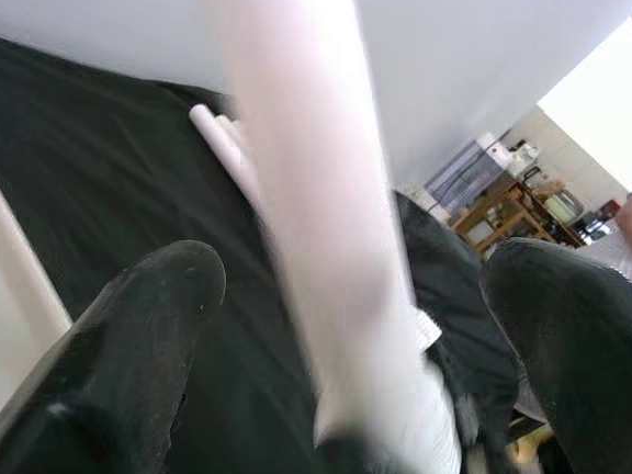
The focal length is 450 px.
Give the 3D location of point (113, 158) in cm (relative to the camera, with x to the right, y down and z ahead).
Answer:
(-19.3, -7.5, 42.2)

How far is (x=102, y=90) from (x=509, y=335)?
1.743 feet

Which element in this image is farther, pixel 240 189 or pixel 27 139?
pixel 240 189

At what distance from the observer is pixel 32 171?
33.6 cm

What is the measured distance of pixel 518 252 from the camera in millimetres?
92

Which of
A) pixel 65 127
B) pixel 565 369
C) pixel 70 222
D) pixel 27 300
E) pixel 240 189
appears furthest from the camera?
pixel 240 189

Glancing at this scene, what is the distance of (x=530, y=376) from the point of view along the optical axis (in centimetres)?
8.5

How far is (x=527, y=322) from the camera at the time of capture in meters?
0.09

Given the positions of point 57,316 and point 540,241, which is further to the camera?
point 57,316

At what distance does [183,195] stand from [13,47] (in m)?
0.22

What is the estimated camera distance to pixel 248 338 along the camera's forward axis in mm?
359

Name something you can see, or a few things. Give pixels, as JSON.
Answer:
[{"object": "leg", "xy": [311, 192]}]

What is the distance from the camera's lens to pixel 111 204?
0.37 m

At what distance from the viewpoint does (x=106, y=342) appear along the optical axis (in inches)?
2.42

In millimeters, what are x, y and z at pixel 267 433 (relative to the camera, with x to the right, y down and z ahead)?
(-33, 134, 303)

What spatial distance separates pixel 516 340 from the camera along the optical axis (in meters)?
0.09

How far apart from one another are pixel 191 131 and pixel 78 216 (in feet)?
0.88

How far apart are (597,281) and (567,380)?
1.7 centimetres
